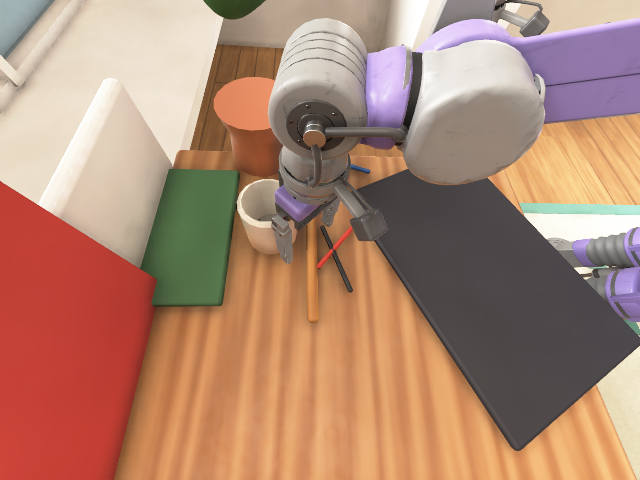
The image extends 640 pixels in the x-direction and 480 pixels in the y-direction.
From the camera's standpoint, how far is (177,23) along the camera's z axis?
3.405 ft

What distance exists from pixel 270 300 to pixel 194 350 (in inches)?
5.01

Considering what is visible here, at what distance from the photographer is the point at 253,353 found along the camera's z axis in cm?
38.5

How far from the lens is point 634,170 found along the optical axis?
5.612 ft

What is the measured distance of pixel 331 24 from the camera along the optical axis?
0.173 metres

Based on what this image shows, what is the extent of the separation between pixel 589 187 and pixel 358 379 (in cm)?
209.0

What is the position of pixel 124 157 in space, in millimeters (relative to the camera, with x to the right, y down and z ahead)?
(-277, -117, 372)

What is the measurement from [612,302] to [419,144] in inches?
31.96

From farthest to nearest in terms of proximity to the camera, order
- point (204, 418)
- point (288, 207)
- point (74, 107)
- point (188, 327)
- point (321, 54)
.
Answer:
point (74, 107), point (188, 327), point (204, 418), point (288, 207), point (321, 54)

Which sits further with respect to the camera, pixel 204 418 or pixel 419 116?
pixel 204 418

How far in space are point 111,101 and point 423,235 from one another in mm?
513

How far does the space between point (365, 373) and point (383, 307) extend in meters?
0.103

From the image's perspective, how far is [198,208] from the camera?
1.524 feet

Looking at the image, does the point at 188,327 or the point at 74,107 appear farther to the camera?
the point at 74,107

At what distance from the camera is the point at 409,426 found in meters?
0.360

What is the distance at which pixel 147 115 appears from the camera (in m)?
0.809

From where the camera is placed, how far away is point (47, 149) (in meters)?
0.726

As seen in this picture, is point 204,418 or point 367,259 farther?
point 367,259

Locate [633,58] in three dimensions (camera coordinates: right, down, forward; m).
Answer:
(0.195, -0.113, 0.163)

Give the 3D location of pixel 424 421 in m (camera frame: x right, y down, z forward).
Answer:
(0.145, 0.251, 0.363)

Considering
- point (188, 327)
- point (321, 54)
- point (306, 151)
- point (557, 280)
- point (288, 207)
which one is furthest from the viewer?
point (557, 280)

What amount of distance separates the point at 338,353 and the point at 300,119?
0.336 m

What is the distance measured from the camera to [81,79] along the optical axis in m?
0.858
